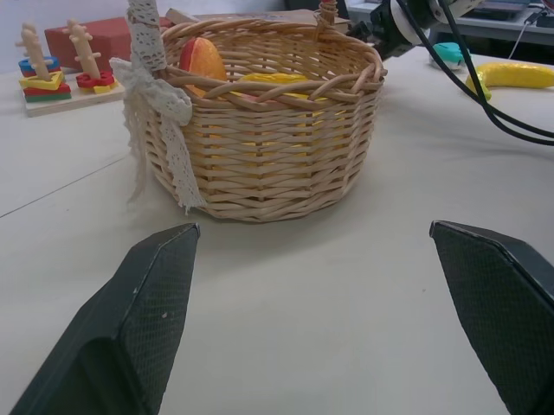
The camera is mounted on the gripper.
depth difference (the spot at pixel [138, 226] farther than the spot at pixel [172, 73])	48 mm.
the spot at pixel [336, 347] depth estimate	171 mm.
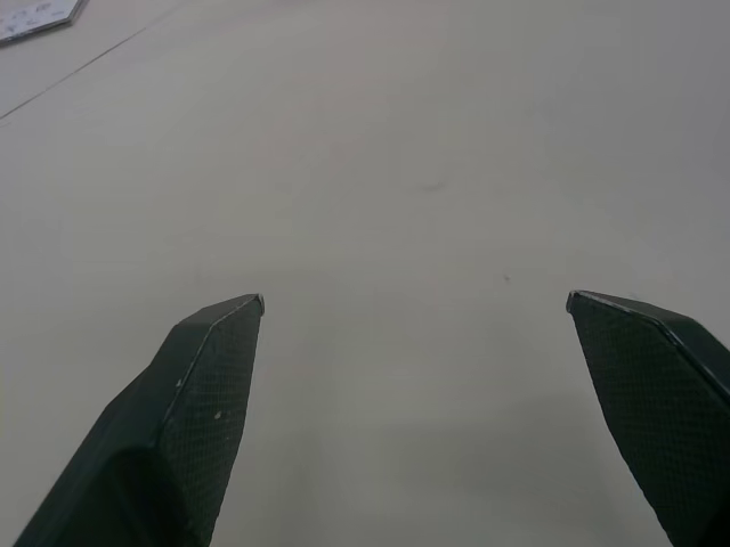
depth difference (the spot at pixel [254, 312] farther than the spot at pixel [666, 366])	27 mm.
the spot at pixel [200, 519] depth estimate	65 mm.
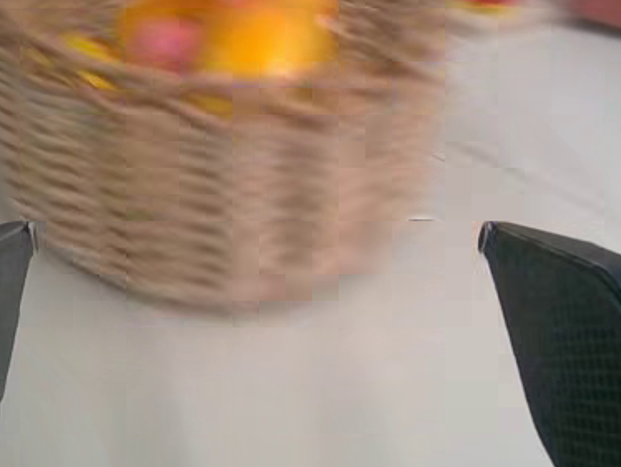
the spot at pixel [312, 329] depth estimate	252 mm.
